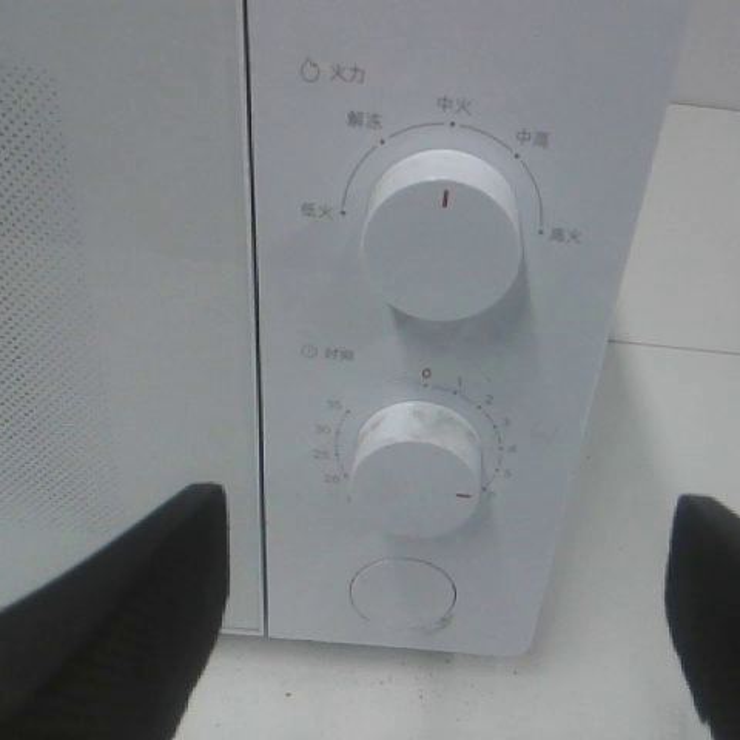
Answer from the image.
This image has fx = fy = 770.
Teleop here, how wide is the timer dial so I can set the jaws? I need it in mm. 35 millimetres
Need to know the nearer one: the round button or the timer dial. The timer dial
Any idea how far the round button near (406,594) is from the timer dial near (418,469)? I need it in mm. 71 millimetres
